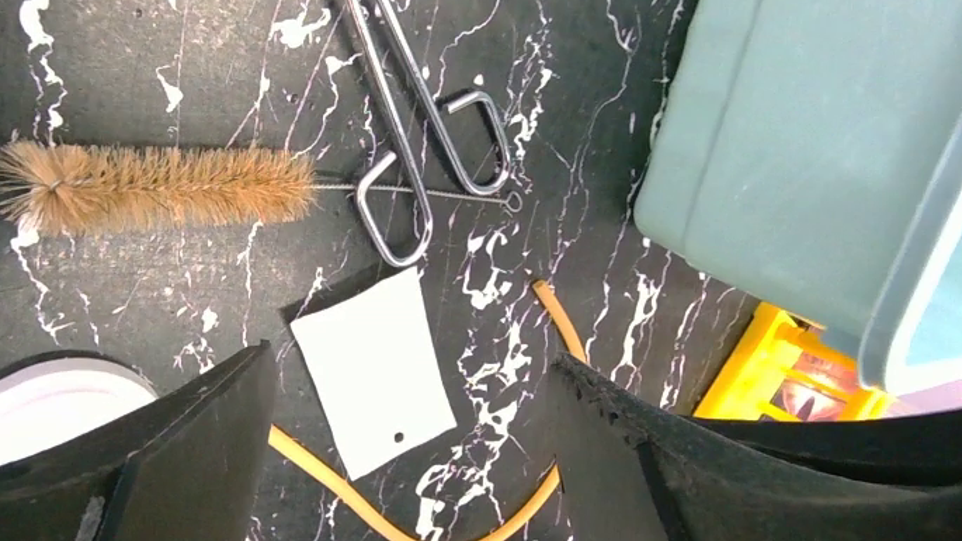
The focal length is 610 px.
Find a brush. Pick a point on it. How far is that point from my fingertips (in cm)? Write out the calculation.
Where the fingertips would meet: at (406, 358), depth ≈ 14.9 cm
Brush: at (73, 188), depth ≈ 16.8 cm
Forward = object depth - fingertip depth = 16.8 - 14.9 = 1.9 cm
Right of the fingertips ≈ -9.3 cm
Down from the fingertips ≈ -4.5 cm
Straight-line distance = √(forward² + right² + down²) = √(1.9² + (-9.3)² + (-4.5)²) = 10.5 cm
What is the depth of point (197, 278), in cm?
22.3
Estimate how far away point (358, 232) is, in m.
0.251
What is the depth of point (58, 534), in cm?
6.1
